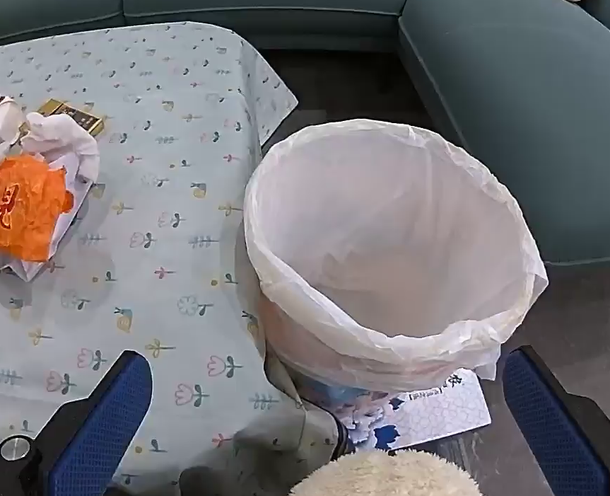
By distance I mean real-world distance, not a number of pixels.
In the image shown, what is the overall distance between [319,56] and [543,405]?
4.489ft

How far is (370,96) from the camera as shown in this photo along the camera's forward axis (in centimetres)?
121.2

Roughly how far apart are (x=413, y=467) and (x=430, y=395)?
1.096 feet

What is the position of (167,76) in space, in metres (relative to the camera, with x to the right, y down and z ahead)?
(-0.165, -0.200, 0.473)

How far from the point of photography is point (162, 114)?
43.1 cm

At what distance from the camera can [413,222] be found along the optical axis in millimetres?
478

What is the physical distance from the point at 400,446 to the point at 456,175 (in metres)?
0.316

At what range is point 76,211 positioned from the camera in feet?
1.117

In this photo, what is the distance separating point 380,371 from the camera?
28.9 cm

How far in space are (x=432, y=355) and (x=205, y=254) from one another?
0.601ft

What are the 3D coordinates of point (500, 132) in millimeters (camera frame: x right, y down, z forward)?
(300, -176, 611)

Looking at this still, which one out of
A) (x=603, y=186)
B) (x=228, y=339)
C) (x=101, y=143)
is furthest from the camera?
(x=603, y=186)

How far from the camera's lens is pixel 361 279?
539mm

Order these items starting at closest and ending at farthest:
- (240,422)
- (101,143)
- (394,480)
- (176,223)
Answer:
(394,480) → (240,422) → (176,223) → (101,143)

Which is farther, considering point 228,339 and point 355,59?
point 355,59

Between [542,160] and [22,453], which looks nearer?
[22,453]

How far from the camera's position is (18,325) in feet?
0.915

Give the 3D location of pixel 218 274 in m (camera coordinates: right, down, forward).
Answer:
(-0.065, 0.020, 0.325)

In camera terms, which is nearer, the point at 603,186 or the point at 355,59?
the point at 603,186

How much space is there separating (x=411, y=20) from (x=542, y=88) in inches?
15.47

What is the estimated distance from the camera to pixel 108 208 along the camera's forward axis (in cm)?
35.3

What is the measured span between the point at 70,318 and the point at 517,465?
29.13 inches

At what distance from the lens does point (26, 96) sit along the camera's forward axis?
440 mm
